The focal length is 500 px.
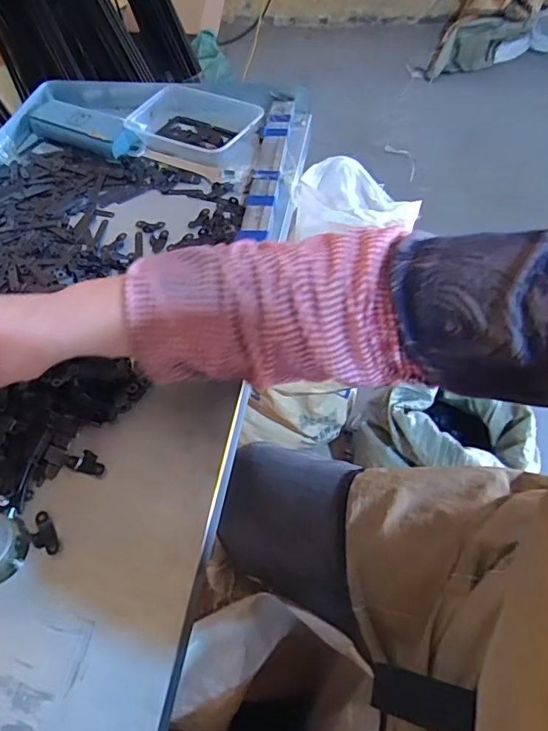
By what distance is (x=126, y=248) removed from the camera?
20.39 inches

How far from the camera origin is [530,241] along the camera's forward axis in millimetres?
290

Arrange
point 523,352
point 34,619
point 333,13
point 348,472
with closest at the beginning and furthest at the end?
point 523,352 → point 34,619 → point 348,472 → point 333,13

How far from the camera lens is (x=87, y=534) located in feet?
1.205

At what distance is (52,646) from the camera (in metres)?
0.331

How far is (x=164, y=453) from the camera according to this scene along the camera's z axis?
1.326 feet

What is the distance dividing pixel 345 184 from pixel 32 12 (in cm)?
99.2

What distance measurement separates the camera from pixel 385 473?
1.903ft

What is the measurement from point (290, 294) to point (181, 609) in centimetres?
22.0

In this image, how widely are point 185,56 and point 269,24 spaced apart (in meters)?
0.968

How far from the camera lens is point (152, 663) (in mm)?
328

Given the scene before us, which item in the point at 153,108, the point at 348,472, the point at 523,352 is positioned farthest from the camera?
the point at 153,108

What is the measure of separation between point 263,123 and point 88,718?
2.040ft

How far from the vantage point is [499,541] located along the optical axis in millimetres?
518

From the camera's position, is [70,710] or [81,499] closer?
[70,710]

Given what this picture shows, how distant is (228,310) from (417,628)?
0.374 m

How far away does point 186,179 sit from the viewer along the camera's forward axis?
0.582 metres

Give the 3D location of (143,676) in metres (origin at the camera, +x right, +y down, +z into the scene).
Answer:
(-0.084, 0.191, 0.324)

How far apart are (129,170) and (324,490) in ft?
1.469

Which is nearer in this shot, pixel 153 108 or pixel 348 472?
pixel 348 472

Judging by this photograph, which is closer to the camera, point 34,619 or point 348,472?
point 34,619

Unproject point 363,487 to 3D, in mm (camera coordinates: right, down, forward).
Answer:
(90, 126, 569)

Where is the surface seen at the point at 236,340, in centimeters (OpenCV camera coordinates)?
(-2.8, -1.9, 34.6)
